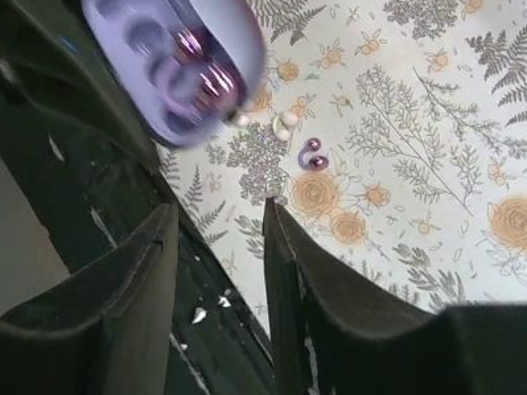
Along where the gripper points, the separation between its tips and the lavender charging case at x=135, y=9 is 7cm.
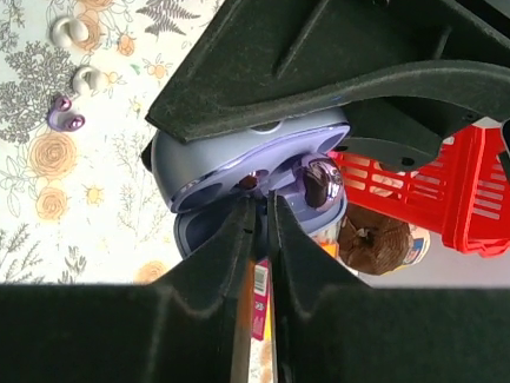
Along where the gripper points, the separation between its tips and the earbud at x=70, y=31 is 23cm.
